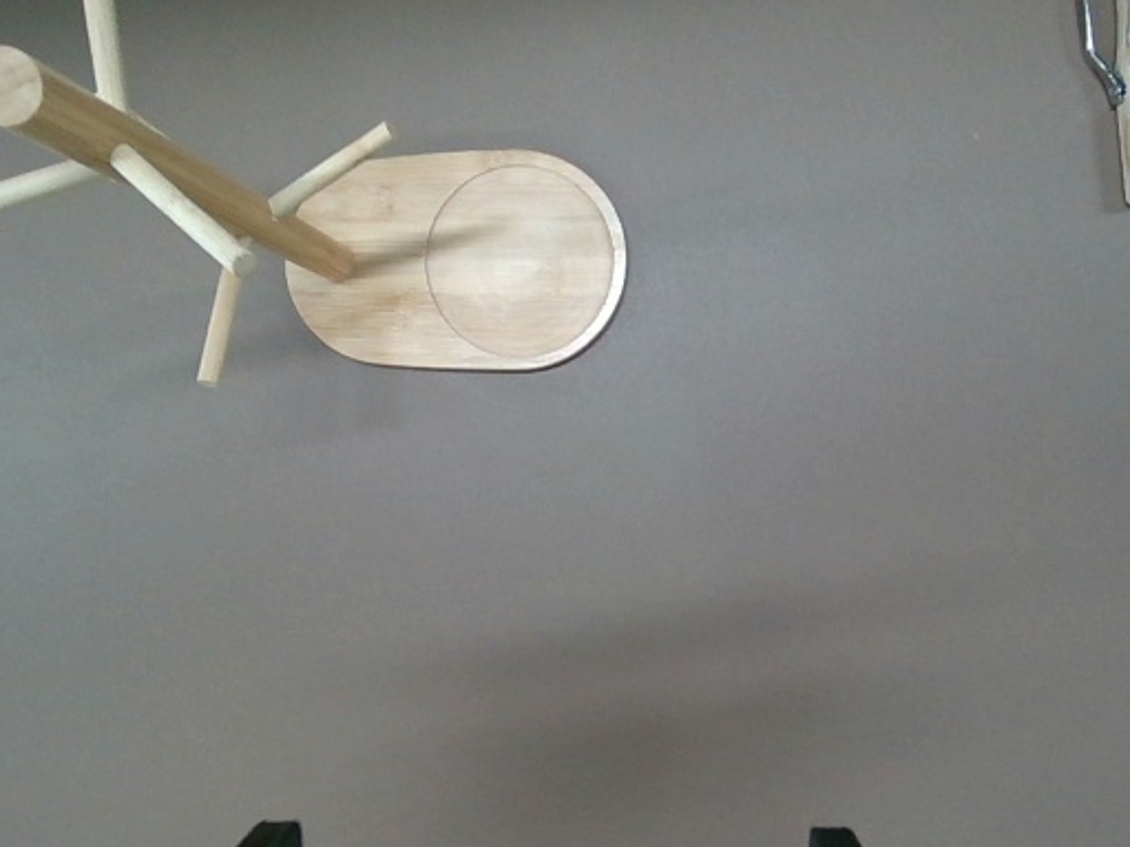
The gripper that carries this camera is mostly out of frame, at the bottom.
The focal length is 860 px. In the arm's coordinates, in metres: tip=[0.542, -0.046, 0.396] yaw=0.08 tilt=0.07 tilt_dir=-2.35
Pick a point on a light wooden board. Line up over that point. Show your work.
Light wooden board: at (489, 253)
Where the gripper would land: (628, 532)
Error right in the image: about -0.085 m
Error up in the image: about 0.180 m
Image right, in the arm's axes = (cos(yaw), sin(yaw)) = (cos(0.08), sin(0.08)) = (0.997, 0.080)
Image up, in the arm's axes = (-sin(yaw), cos(yaw)) = (-0.080, 0.997)
Move = error right * image right + error up * image up = -0.085 * (0.997, 0.080) + 0.180 * (-0.080, 0.997) = (-0.099, 0.173) m
Target = tip + move = (0.542, -0.046) + (-0.099, 0.173) = (0.443, 0.127) m
Distance to move = sqrt((-0.099)^2 + 0.173^2) = 0.199 m
Lined up before moving (within 0.02 m)? 0.199 >= 0.02, so no
